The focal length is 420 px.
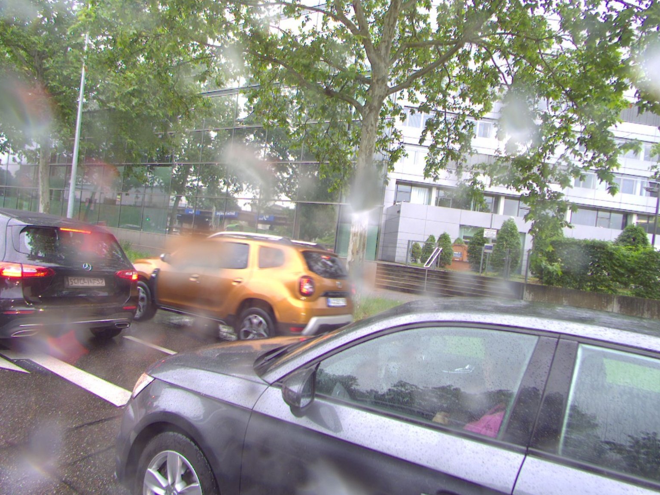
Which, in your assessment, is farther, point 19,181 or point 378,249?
point 19,181

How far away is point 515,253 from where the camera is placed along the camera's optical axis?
19904mm

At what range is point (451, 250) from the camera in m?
29.1

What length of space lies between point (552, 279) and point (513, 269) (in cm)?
405

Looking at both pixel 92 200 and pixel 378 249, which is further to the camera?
pixel 92 200

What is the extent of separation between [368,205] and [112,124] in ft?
41.7

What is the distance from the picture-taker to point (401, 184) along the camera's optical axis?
45.1m

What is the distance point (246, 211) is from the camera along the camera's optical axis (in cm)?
2367

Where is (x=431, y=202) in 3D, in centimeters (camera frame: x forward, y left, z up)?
(4456, -1069, 455)

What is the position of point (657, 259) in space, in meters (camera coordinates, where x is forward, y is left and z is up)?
(14.51, -11.20, -0.38)

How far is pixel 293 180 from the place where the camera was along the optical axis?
35540 millimetres

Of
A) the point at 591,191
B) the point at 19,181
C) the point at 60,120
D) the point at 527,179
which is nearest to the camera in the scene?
the point at 527,179

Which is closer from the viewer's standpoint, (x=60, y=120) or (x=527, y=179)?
(x=527, y=179)

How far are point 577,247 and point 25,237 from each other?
16410 mm

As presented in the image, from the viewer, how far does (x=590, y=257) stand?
15.6m

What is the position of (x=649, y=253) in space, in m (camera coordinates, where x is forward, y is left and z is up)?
(14.51, -10.92, -0.19)

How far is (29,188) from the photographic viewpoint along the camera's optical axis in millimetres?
37124

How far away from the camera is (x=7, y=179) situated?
39.7 m

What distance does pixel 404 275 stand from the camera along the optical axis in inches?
766

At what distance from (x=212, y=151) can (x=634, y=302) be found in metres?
34.6

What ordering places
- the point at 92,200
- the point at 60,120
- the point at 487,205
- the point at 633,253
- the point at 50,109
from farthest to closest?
the point at 92,200 > the point at 60,120 > the point at 50,109 > the point at 633,253 > the point at 487,205

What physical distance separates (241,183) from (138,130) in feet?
59.6

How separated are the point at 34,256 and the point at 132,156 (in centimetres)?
1532
